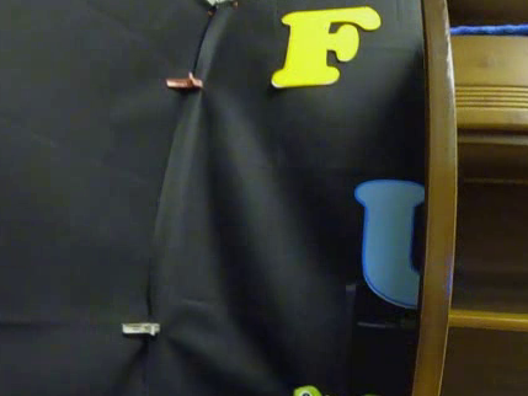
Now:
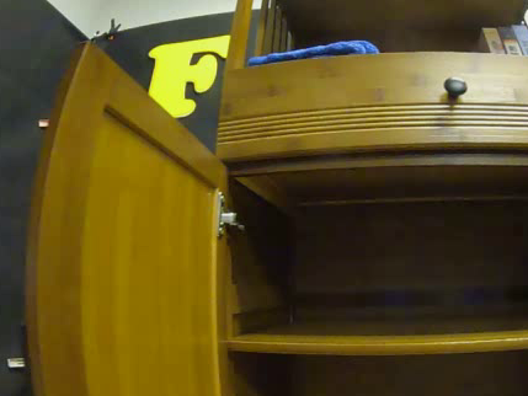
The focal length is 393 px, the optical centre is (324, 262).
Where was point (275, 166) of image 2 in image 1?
[492, 137]
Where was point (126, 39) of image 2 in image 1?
[252, 6]
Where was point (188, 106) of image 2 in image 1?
[332, 74]
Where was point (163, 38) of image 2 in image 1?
[293, 6]
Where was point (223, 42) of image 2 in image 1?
[364, 13]
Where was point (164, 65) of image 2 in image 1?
[300, 32]
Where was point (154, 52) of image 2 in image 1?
[288, 19]
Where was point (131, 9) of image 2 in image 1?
out of view
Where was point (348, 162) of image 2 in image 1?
out of view
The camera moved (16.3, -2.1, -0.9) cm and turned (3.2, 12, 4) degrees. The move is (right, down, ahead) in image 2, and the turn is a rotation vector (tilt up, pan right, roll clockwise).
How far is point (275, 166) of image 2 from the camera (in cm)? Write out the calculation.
Match in image 1: (492, 137)
Lens distortion: too large to triangulate
Estimated depth: about 46.7 cm
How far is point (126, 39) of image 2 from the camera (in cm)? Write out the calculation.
Match in image 1: (252, 6)
Lens distortion: too large to triangulate
Estimated depth: about 104.2 cm
